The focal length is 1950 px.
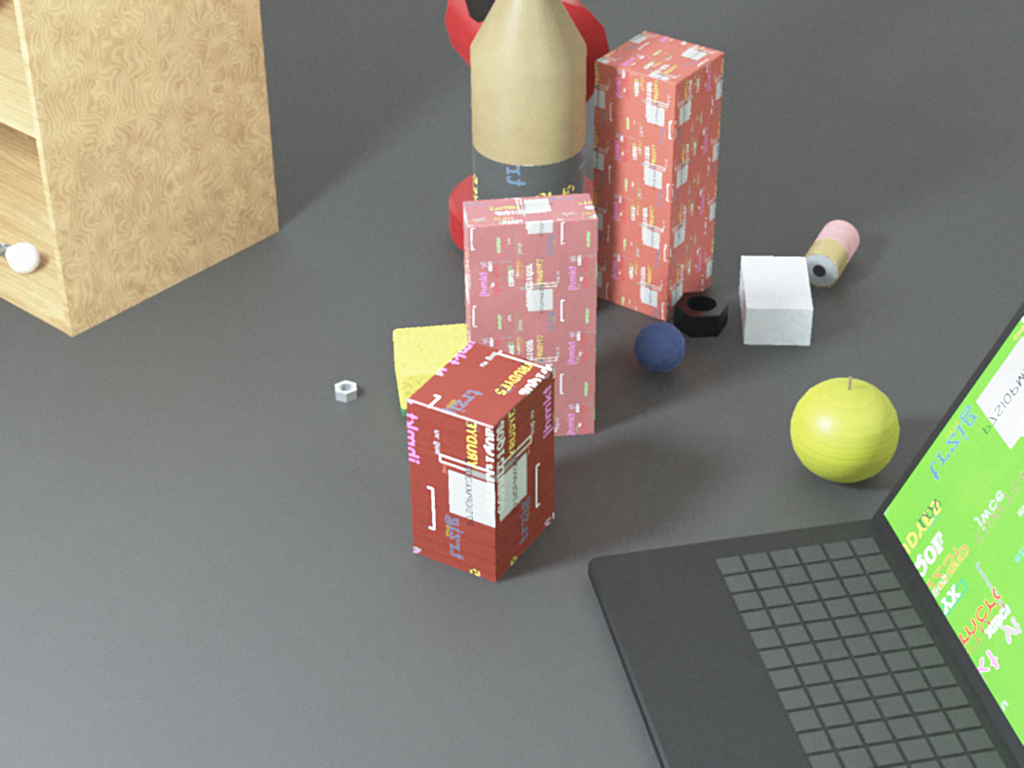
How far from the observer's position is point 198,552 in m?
1.346

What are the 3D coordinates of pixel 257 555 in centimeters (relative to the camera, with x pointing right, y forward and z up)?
(-17.5, 134.3, -11.8)

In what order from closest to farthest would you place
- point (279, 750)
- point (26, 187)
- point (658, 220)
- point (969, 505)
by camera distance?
point (279, 750) → point (969, 505) → point (658, 220) → point (26, 187)

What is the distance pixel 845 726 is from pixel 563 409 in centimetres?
36.2

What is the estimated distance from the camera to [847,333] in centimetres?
157.3

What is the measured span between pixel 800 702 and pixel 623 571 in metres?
0.165

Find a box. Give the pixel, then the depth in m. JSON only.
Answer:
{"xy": [482, 459], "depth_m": 1.264}

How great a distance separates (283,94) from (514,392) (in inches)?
30.39

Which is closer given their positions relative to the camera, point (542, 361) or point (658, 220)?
point (542, 361)

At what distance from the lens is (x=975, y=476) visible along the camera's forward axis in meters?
1.268

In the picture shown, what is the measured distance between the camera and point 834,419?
1.365 m

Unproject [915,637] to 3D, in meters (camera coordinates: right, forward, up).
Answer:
(0.258, 1.247, -0.162)

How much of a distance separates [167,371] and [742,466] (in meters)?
0.459

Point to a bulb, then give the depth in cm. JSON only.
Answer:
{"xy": [20, 256], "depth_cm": 163.5}

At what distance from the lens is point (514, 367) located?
1.302 metres

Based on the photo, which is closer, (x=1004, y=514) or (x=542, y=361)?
(x=1004, y=514)

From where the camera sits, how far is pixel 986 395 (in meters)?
1.282

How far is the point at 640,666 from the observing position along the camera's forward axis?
4.030 feet

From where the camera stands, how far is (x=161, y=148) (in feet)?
5.177
